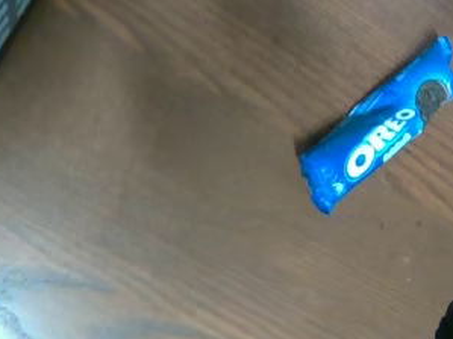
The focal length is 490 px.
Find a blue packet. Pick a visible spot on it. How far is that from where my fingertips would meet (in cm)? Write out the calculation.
Where the fingertips would meet: pixel (195, 326), depth: about 9.5 cm
Blue packet: pixel (387, 120), depth: about 41.3 cm
Forward = object depth - fingertip depth = 41.3 - 9.5 = 31.8 cm
Right of the fingertips: about 15.8 cm
Down from the fingertips: about -6.1 cm
Total distance = sqrt(forward^2 + right^2 + down^2) = sqrt(31.8^2 + 15.8^2 + (-6.1)^2) = 36.0 cm
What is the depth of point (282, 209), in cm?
42.4
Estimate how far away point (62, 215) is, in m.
0.384
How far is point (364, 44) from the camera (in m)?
0.463
